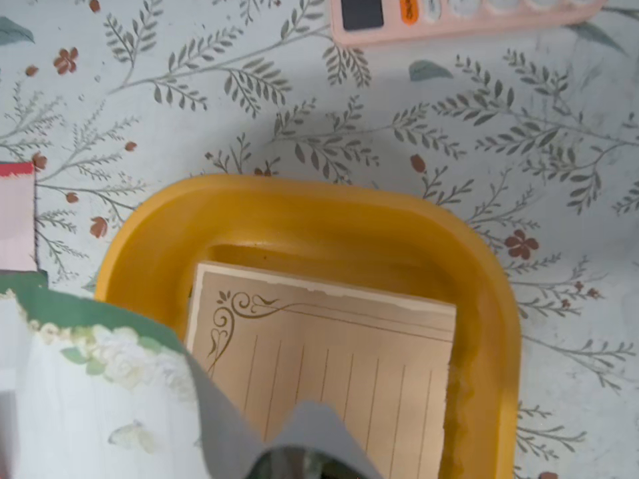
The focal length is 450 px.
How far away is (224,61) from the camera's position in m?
0.26

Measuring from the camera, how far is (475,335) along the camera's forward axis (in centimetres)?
18.5

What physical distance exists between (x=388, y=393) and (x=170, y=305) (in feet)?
0.37

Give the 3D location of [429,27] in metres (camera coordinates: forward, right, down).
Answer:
(0.238, 0.056, -0.103)

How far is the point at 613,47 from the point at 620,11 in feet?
0.06

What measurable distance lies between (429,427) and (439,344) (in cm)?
3.6

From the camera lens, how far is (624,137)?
23.4 cm

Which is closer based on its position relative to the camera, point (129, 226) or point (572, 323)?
point (129, 226)

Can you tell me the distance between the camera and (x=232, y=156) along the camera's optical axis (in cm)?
25.5

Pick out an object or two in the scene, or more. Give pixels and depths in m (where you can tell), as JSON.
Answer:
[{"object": "yellow tray", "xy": [309, 202]}, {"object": "green-bordered sheet", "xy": [115, 443], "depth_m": 0.110}]

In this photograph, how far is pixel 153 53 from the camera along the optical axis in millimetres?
268

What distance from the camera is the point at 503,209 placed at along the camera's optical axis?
236mm

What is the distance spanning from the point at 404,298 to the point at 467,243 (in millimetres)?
54

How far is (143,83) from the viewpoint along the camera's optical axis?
26.7cm

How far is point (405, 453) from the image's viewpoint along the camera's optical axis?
209 millimetres

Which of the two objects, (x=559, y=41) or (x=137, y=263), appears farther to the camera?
(x=559, y=41)

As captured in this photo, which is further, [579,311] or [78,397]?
[579,311]

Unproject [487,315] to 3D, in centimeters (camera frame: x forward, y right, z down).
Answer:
(17.3, 6.3, 2.7)
